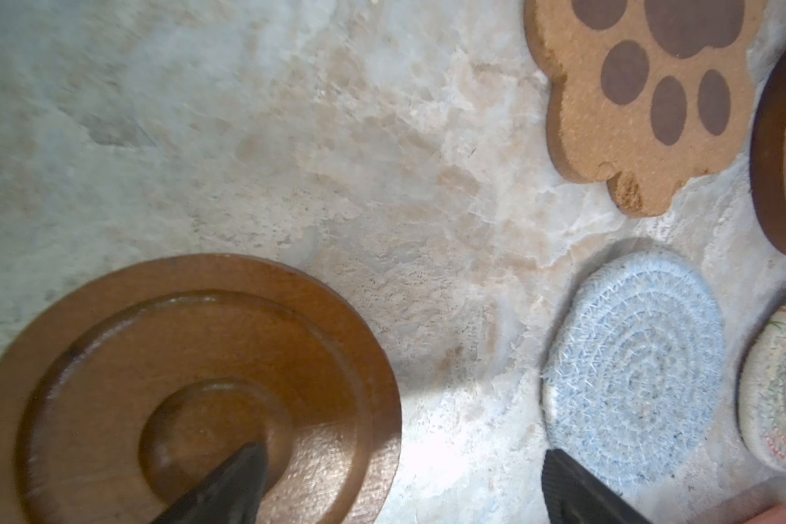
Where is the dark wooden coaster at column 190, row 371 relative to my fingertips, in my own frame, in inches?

left: 2.4 inches, then up: 1.1 inches, then forward: 0.2 inches

